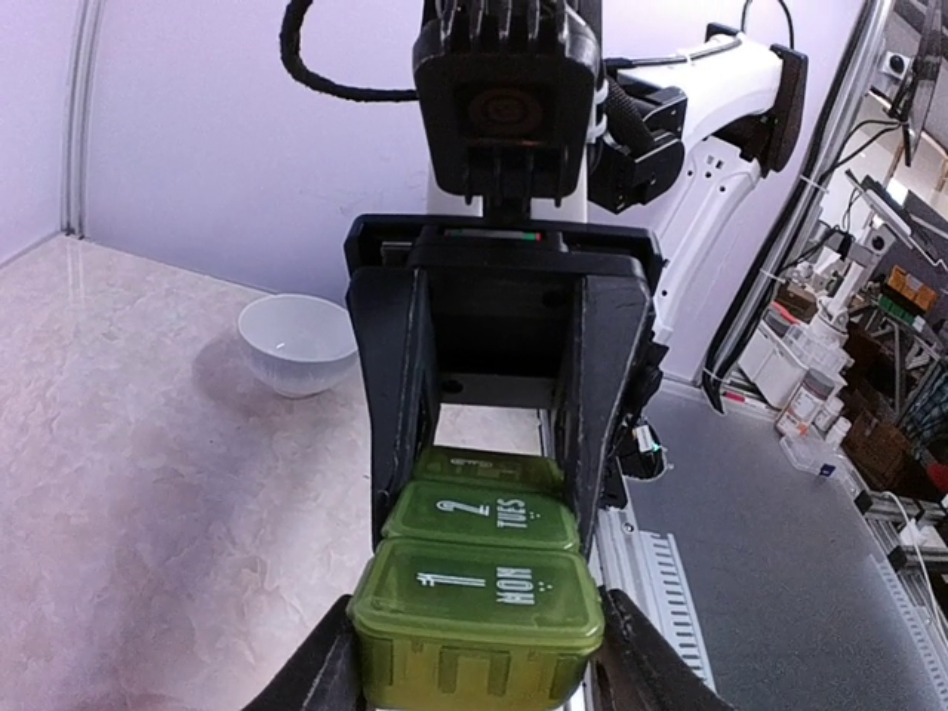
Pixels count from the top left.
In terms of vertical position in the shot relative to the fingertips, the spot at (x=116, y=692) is further down.
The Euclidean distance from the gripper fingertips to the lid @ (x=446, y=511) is 2.3 cm.
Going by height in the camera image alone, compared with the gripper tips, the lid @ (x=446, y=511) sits higher.
